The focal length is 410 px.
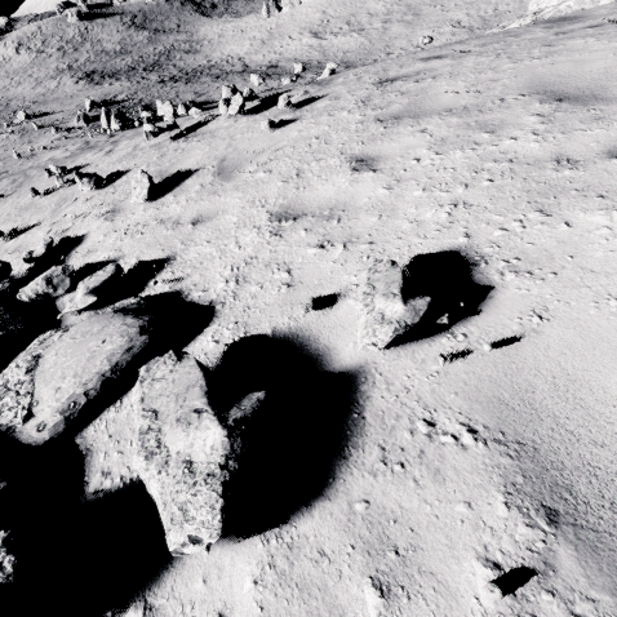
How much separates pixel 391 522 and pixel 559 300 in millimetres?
1579

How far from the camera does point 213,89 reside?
44.7 m

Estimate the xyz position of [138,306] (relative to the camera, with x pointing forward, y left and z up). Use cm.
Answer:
(370, 155, 1)

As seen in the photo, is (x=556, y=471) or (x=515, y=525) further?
(x=556, y=471)

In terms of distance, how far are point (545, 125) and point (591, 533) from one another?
3.67 m

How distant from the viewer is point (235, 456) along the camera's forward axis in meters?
1.94

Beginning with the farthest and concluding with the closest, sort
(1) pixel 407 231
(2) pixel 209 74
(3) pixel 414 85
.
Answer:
(2) pixel 209 74 → (3) pixel 414 85 → (1) pixel 407 231

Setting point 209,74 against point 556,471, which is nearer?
point 556,471

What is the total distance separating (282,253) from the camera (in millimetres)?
3862

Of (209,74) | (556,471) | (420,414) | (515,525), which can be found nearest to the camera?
(515,525)

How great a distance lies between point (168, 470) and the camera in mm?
1983

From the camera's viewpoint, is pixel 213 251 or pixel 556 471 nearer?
pixel 556 471

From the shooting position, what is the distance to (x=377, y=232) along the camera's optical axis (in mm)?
3559

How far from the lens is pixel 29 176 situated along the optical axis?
44.9 feet

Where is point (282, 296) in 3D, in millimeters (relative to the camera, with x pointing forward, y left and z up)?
(3357, 220, 89)

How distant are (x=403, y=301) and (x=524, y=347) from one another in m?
0.68

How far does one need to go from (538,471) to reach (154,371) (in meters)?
2.17

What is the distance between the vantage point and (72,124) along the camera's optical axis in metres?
38.6

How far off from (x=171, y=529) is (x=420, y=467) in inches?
47.8

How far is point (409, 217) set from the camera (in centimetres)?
358

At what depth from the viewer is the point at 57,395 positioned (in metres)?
3.01

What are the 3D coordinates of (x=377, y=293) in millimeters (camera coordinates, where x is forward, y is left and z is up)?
(2523, -411, 80)

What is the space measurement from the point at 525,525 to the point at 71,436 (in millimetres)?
2986
